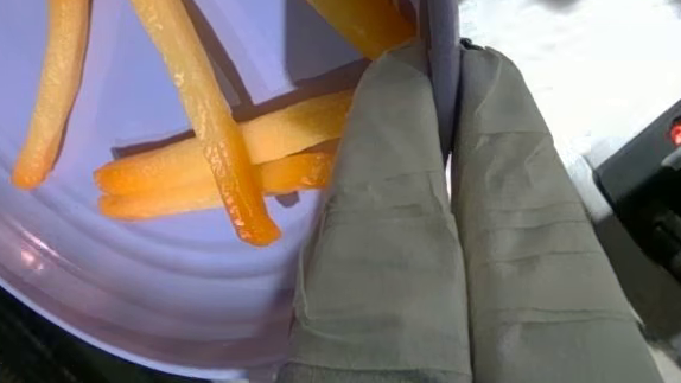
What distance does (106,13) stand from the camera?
179 mm

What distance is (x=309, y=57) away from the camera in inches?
5.93

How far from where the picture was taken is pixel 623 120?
22.5 cm

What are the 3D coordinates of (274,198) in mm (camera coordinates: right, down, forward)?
(-14, 1, 167)

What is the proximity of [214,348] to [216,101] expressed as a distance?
59 mm

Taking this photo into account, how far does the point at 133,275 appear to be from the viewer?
197 millimetres

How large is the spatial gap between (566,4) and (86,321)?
154 millimetres

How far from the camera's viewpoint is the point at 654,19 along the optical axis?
204 mm

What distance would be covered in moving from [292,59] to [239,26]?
14 mm

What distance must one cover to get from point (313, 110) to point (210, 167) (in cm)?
2.8

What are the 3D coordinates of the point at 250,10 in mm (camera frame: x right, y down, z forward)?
(-18, -37, 154)

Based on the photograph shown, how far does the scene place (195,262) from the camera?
18.9 cm

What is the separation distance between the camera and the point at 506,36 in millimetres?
227

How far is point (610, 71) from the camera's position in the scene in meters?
0.219

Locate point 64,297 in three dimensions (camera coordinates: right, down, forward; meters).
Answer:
(-0.070, 0.026, 0.201)

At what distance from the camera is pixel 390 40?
0.429 feet

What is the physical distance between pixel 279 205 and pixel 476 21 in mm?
99
